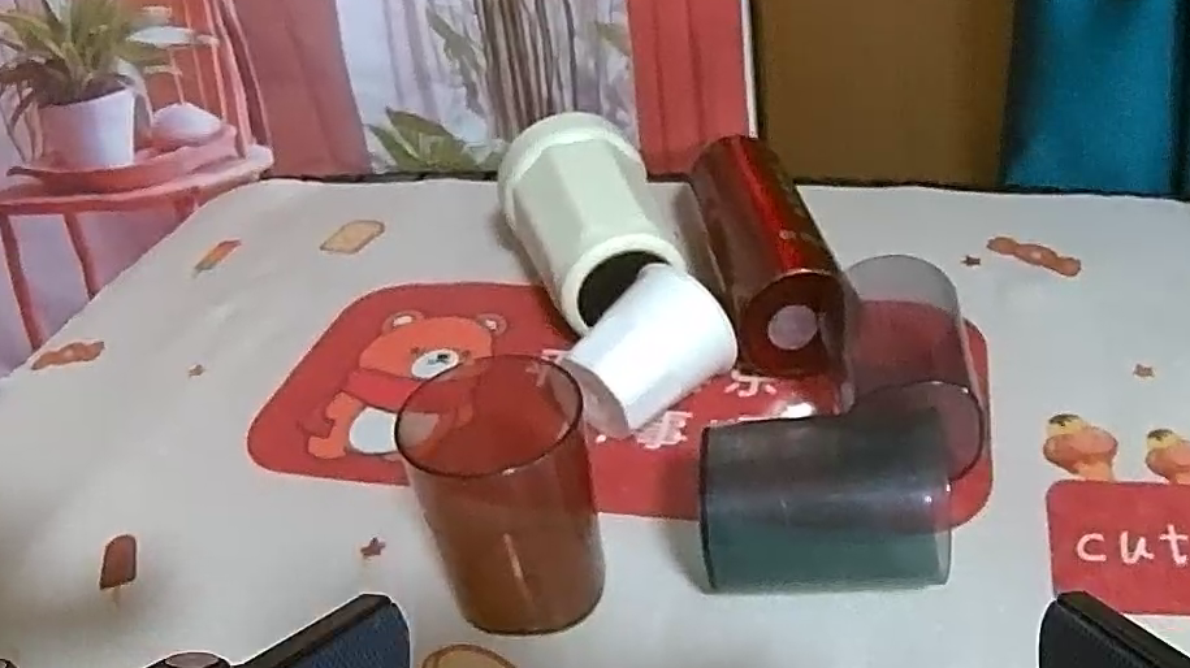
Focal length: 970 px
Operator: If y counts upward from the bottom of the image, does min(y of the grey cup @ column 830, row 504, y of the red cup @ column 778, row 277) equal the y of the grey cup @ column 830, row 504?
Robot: Yes.
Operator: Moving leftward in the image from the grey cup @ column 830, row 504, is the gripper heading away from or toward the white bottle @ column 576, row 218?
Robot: Toward.
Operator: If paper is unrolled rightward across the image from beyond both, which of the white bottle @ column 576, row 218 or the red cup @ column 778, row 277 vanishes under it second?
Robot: The red cup.
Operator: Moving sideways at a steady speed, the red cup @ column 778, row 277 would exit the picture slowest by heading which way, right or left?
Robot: Left.
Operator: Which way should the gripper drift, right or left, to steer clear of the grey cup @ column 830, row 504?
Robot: Left.
